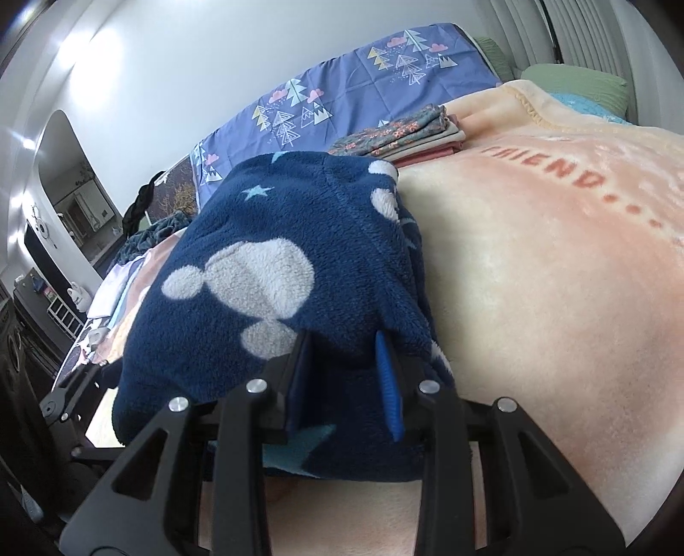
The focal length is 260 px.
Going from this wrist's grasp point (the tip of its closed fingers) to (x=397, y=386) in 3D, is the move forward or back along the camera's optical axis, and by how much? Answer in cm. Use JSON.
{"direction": "back", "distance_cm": 5.4}

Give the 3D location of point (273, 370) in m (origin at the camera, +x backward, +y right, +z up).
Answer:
(-0.084, -0.024, -0.034)

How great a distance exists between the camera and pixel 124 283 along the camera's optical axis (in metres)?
0.765

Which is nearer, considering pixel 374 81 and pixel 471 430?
pixel 471 430

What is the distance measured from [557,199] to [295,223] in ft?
0.651

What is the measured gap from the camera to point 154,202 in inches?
48.32

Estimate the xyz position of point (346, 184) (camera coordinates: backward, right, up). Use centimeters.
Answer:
(-16.8, 0.2, 5.8)

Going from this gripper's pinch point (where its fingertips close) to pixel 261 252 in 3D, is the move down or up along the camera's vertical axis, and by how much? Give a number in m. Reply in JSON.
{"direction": "up", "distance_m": 0.047}

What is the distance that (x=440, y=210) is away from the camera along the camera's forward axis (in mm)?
223

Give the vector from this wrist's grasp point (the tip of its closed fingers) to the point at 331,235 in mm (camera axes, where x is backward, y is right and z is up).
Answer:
(-7, -7, 55)

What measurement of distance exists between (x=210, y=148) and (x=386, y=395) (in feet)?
4.551

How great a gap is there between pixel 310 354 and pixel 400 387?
0.136ft

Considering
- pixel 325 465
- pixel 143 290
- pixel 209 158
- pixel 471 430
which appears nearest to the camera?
pixel 471 430

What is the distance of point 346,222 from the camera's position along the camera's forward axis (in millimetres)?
139

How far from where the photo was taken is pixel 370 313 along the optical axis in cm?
11.0

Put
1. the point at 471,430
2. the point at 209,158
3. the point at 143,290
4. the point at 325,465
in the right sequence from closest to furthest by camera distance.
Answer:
the point at 471,430 → the point at 325,465 → the point at 143,290 → the point at 209,158

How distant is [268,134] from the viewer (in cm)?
102.2

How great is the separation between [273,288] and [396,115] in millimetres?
1024

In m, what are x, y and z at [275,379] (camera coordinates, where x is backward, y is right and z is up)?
(-0.079, -0.022, -0.035)

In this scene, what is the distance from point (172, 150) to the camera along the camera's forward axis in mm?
1216

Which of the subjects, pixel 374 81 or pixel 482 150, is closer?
pixel 482 150

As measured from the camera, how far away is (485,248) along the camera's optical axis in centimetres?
16.5

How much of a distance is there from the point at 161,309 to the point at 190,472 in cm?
9.1

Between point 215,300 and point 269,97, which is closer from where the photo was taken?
point 215,300

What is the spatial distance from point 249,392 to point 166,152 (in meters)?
1.729

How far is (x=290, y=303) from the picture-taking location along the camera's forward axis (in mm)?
118

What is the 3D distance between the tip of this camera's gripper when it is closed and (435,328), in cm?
5.5
